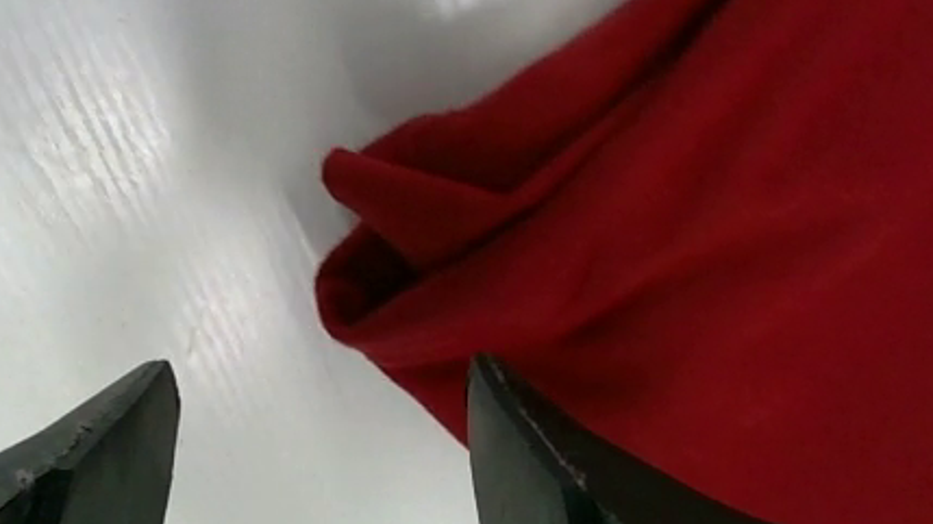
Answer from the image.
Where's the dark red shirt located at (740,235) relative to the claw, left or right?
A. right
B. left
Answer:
A
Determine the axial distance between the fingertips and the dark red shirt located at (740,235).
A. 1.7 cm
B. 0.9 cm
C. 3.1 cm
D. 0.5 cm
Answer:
C
